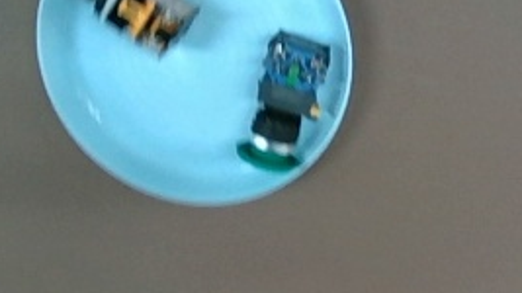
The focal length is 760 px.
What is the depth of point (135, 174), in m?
0.476
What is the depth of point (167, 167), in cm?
48.0
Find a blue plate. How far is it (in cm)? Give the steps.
Position in the image: (163, 122)
Edges: (38, 47), (350, 47)
Apparent size = 350 − 38 = 312 px
Real size ≈ 18.5 cm
Depth = focal length × real size ÷ apparent size = 760 × 18.5 ÷ 312 = 45.1 cm
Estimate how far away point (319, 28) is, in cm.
44.7
